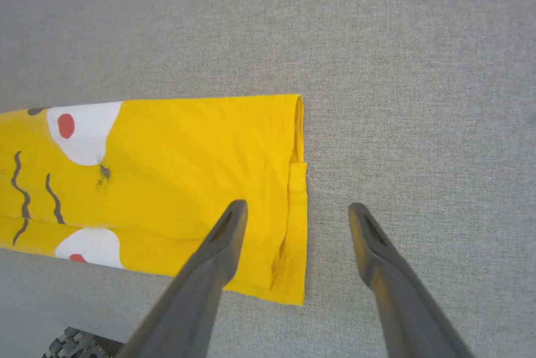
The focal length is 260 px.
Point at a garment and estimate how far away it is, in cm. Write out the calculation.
Pixel: (100, 184)
Endpoints: (129, 100), (129, 269)
Apparent size = 269 - 100 = 169 px
Actual size: about 12.7 cm
Distance = focal length * actual size / apparent size = 260 * 12.7 / 169 = 19.5 cm
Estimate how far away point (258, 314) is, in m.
0.179
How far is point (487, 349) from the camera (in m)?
0.146
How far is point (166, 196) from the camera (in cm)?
18.3
